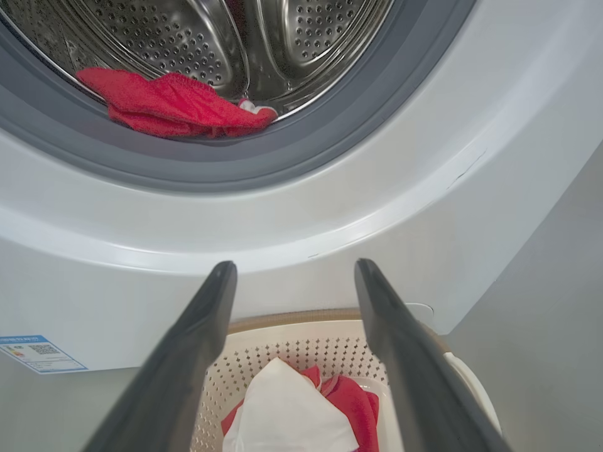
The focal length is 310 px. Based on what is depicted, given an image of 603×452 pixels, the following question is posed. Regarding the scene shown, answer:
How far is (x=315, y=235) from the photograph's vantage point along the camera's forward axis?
0.957 feet

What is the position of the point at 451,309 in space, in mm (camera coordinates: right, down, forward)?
(202, 112, 408)

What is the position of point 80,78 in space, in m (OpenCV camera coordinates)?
(-0.183, -0.123, 0.251)

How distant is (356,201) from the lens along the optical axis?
27.1cm

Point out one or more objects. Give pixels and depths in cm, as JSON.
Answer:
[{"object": "steel drum", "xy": [176, 37], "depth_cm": 48.7}]

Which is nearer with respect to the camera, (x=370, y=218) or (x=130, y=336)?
(x=370, y=218)

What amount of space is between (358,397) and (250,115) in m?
0.360

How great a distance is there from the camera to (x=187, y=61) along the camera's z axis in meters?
0.511

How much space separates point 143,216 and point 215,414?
257 millimetres

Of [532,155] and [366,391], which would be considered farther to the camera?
[366,391]

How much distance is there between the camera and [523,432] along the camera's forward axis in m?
0.395

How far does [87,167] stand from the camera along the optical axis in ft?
0.718

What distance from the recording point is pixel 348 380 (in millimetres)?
409

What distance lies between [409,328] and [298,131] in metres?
0.190

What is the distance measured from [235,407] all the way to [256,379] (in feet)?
0.190

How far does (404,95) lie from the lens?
8.31 inches

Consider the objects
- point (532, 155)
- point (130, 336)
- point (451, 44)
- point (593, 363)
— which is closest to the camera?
point (451, 44)

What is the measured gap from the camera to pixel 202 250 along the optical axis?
287 mm
